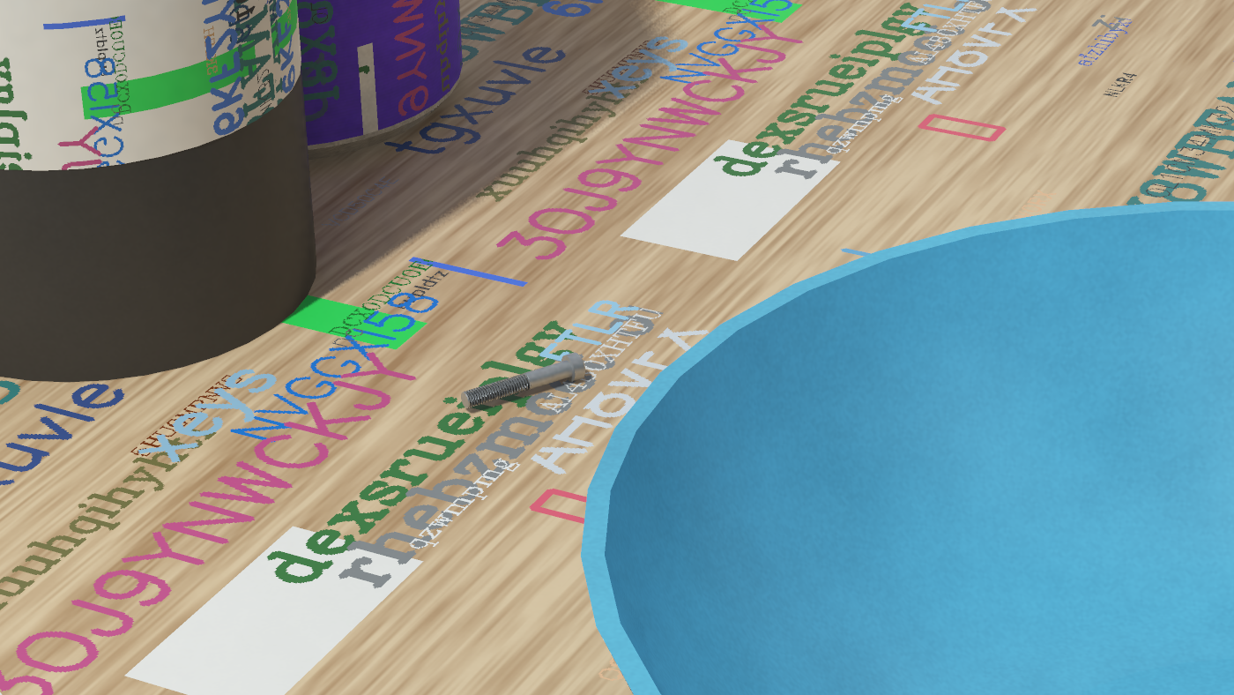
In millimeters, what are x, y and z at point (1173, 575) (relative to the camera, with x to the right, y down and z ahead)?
(82, 33, 475)

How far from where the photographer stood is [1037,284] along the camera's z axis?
0.48m

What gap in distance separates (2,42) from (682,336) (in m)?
0.13

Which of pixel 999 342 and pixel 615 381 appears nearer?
pixel 999 342

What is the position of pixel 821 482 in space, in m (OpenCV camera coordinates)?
(0.029, 0.019, 0.463)

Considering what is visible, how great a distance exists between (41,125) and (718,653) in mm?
165

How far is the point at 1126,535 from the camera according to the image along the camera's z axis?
1.569ft

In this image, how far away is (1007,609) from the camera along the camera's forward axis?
1.534 ft

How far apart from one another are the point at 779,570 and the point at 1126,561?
0.06 meters

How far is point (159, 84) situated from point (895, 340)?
0.14 meters

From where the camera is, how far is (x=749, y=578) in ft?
1.46

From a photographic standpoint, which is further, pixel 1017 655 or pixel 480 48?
pixel 480 48

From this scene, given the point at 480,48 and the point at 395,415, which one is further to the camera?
the point at 480,48

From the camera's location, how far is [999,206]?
0.60 metres

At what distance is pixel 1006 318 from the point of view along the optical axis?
0.48m

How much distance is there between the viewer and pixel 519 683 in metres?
0.47

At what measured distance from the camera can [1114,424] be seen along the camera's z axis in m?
0.48
